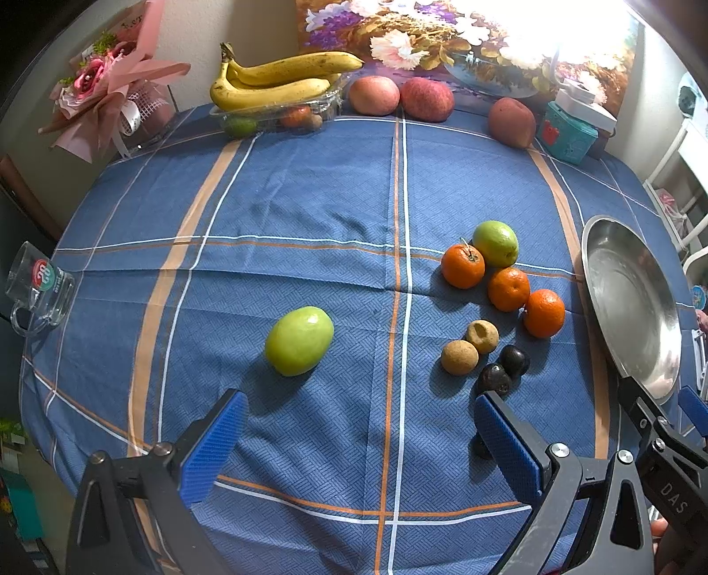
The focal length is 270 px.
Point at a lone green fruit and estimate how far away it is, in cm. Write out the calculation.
Pixel: (299, 340)
Opposite edges: (273, 367), (326, 313)
Size in pixels = √((326 − 273)² + (367 − 313)²) = 76 px
Real size ≈ 5.0 cm
Depth = focal length × real size ÷ size in pixels = 270 × 5.0 ÷ 76 = 17.8 cm
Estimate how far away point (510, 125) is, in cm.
26.5
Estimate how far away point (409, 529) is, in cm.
14.2
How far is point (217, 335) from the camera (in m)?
0.200
